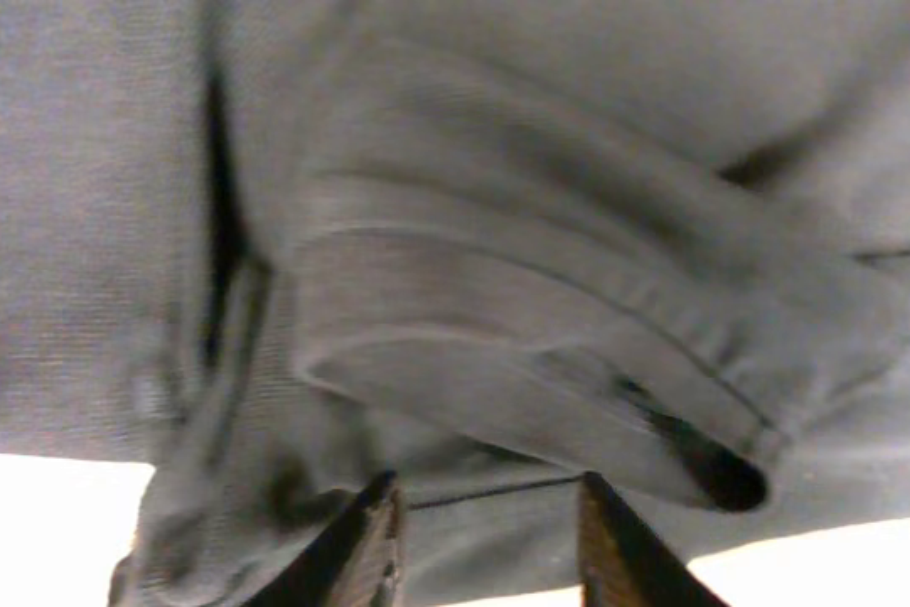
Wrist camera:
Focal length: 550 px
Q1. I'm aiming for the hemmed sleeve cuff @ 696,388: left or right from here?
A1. right

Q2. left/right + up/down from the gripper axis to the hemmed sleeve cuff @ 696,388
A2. right 63 millimeters, down 26 millimeters

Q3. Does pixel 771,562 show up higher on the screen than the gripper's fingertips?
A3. no

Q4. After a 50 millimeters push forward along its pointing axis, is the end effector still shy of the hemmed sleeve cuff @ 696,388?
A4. yes

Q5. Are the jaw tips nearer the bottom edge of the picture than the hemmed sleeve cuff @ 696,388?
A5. yes

